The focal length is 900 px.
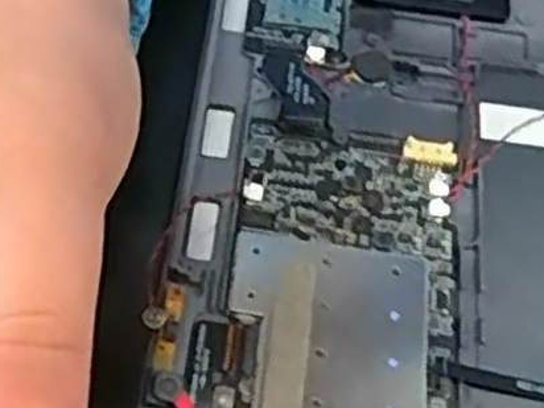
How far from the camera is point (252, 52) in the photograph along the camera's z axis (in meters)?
0.21

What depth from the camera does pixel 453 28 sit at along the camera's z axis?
22.3 centimetres

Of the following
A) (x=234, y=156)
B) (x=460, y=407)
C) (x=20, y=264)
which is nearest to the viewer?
(x=20, y=264)

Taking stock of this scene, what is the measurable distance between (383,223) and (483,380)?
3.8 centimetres

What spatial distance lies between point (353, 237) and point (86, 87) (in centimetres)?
7.3

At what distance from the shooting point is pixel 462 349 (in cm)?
17.9

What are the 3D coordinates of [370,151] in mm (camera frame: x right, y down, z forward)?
(21, -11, 201)

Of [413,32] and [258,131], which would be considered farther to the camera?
[413,32]

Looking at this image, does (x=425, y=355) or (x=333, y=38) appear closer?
(x=425, y=355)

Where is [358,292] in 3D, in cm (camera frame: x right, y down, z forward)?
(1.7, 1.8, 18.1)

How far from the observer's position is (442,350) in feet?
0.58

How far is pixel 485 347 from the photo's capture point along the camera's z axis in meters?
0.18

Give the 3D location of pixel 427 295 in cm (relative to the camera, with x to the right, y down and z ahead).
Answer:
(3.1, 1.8, 18.4)

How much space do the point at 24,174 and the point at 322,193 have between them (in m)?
0.08

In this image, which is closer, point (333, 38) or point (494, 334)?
point (494, 334)

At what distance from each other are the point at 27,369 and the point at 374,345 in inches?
3.00

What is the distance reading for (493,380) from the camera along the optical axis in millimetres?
177

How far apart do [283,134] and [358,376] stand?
0.190 feet

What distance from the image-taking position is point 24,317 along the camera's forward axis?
119 millimetres

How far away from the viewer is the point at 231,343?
0.17m

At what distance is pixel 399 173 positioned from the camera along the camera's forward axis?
198mm

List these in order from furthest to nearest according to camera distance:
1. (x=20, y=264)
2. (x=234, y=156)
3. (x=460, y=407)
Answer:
(x=234, y=156) → (x=460, y=407) → (x=20, y=264)

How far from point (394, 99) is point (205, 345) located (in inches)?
2.98
